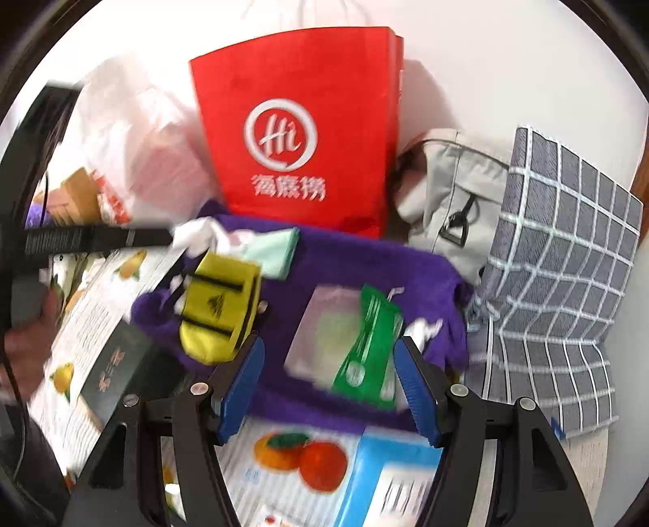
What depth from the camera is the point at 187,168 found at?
0.30 metres

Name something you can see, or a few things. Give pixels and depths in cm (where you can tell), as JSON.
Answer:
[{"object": "green packet", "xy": [365, 349], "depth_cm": 20.8}, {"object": "grey checked cushion", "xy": [560, 276]}, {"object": "clear mesh pouch", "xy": [325, 333]}, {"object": "crumpled white tissue", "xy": [424, 328], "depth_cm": 22.4}]

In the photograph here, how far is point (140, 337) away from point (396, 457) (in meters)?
0.24

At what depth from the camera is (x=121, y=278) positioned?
32.0 centimetres

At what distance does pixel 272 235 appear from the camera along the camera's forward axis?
31.8 cm

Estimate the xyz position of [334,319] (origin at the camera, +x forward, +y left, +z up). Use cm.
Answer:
(23.3, -0.5, -4.1)

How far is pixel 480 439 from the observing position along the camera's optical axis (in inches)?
1.86

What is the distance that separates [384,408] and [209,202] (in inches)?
14.10

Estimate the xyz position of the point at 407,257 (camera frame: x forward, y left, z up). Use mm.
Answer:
(284, -91, 22)

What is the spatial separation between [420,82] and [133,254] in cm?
53.6

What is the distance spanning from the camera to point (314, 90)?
19.0 centimetres

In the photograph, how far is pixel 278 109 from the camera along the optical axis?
0.21 meters

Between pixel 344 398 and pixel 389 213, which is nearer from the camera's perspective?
pixel 344 398

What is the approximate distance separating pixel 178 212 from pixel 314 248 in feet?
0.70

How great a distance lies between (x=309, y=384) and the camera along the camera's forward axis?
203 millimetres

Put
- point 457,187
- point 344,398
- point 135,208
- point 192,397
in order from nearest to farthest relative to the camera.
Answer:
point 192,397 → point 344,398 → point 457,187 → point 135,208

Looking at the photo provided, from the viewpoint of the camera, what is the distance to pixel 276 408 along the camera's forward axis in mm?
177

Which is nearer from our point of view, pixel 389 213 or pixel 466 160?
pixel 466 160
